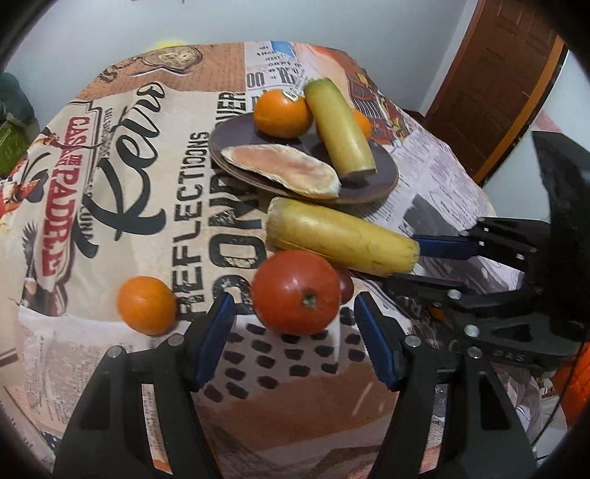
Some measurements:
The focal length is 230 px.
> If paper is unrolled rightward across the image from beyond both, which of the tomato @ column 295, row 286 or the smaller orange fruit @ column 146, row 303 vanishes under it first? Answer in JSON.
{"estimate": "the smaller orange fruit"}
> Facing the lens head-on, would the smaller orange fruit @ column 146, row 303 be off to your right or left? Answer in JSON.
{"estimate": "right"}
